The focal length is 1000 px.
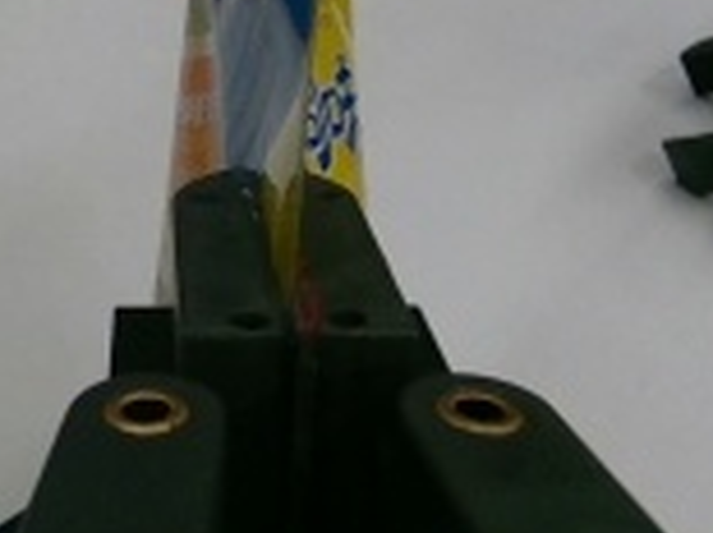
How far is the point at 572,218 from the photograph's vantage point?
38.7cm

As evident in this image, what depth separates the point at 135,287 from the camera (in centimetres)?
32.2

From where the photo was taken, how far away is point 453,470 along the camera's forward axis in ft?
0.229

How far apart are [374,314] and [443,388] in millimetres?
10

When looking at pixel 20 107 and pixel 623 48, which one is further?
pixel 623 48

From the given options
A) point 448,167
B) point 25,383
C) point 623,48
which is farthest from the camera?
point 623,48

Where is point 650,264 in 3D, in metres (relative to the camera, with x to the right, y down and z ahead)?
(0.101, -0.002, 0.381)

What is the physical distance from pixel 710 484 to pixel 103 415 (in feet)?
0.946

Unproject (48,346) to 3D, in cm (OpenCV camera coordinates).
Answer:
(-9.5, 2.5, 30.0)

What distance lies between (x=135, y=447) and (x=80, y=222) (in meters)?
0.280

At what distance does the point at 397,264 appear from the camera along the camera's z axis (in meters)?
0.355

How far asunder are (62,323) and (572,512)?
0.263 m

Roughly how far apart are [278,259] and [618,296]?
287 millimetres

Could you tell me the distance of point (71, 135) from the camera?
14.10 inches

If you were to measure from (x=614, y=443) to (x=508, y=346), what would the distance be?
4.2cm

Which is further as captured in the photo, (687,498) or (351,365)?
(687,498)

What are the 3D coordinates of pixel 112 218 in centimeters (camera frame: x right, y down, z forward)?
(-8.5, -1.7, 33.8)

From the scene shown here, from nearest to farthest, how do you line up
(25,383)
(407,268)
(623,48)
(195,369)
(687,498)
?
(195,369) < (25,383) < (687,498) < (407,268) < (623,48)

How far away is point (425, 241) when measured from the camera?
363mm

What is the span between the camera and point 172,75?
0.390 m

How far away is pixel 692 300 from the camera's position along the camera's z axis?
374 millimetres

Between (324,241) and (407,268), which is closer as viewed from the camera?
(324,241)

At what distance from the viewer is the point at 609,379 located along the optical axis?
34.4 centimetres
